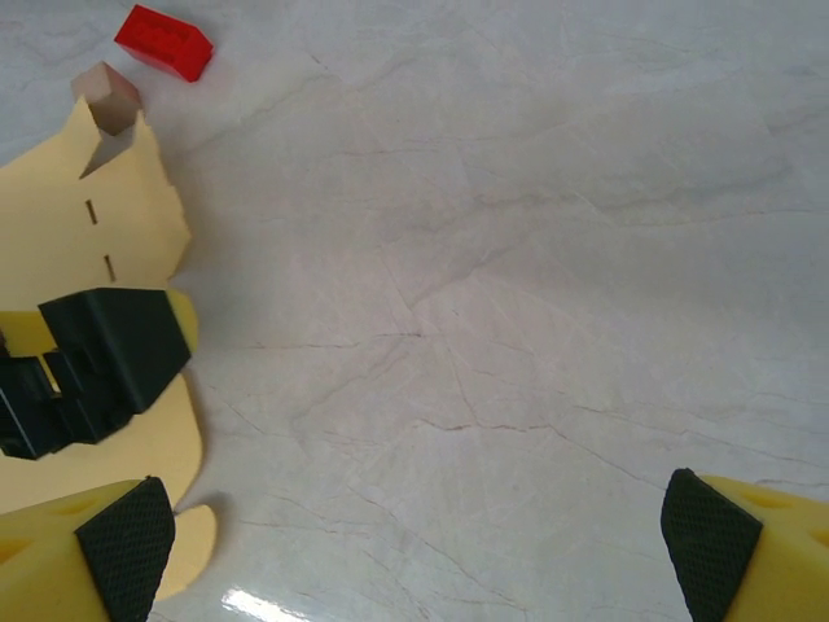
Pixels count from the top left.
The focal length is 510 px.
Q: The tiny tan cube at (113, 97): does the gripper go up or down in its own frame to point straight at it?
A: up
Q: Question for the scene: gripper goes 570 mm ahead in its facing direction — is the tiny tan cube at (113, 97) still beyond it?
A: no
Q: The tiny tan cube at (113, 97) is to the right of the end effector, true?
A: no
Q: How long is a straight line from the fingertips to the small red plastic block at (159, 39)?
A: roughly 382 mm
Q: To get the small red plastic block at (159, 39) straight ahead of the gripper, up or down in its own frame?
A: up
